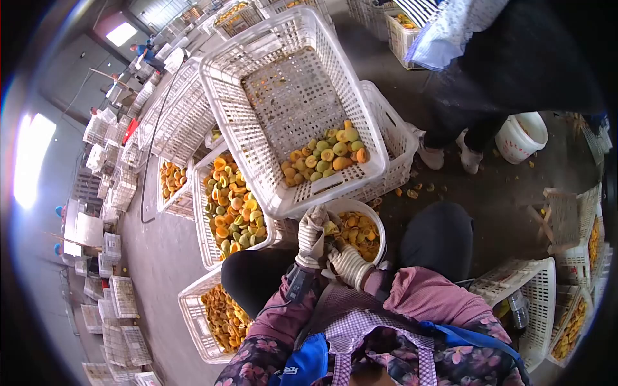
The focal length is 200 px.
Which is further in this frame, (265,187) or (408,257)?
(265,187)

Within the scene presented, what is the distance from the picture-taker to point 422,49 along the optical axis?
174 mm

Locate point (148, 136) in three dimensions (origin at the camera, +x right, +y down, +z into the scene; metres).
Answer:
(-0.762, -0.274, 0.609)

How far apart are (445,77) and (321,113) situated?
47.3 cm

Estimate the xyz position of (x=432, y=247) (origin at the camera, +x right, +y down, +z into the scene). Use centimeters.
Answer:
(21.7, 9.4, 31.7)

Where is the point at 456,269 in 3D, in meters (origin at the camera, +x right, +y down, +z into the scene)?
(0.273, 0.142, 0.298)

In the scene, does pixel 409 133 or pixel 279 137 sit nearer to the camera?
pixel 409 133

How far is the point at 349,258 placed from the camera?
1.204ft

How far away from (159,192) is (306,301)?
3.698ft

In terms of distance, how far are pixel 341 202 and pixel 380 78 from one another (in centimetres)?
85.1

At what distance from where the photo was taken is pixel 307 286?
350 mm

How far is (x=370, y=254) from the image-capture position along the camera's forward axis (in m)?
0.692

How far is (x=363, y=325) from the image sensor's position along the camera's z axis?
325 mm

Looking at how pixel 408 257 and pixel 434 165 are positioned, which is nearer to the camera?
pixel 408 257

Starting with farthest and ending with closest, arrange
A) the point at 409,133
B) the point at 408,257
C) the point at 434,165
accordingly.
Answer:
the point at 434,165 → the point at 409,133 → the point at 408,257

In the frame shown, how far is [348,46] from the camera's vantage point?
1075 millimetres

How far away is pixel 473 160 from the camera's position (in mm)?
610

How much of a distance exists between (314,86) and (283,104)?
5.33 inches

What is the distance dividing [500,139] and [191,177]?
147.6 centimetres

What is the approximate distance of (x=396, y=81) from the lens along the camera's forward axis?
0.918 meters

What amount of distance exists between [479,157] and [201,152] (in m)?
1.413

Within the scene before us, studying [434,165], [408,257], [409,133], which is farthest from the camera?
[434,165]

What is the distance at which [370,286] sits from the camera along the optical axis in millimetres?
331
